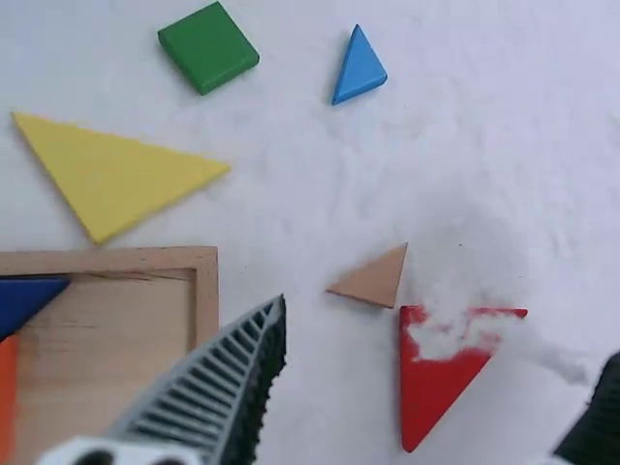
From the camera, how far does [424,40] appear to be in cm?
22.6

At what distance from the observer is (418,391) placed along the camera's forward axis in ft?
0.653

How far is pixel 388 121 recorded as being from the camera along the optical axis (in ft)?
0.713

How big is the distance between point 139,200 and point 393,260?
11.7 cm

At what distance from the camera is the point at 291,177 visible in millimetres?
205

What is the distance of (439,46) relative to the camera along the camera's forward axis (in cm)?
22.7

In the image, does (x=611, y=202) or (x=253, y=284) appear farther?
(x=611, y=202)

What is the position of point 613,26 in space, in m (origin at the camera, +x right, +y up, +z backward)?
(0.179, 0.114, -0.248)

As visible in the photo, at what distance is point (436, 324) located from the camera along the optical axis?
209mm

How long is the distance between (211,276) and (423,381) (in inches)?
4.18

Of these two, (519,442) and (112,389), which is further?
(519,442)

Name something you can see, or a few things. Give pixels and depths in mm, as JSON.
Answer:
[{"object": "worktop", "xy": [542, 144], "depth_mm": 230}, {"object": "square wooden tray", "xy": [204, 291], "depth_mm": 187}, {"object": "red triangle", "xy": [435, 387], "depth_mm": 200}]

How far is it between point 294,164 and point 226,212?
0.039 meters

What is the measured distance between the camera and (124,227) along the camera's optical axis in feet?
0.606

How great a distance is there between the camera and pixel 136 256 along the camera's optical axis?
18.4cm

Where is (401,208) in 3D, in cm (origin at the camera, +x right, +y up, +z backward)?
(4.9, 0.9, -21.4)

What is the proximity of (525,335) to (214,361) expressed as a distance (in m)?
0.178
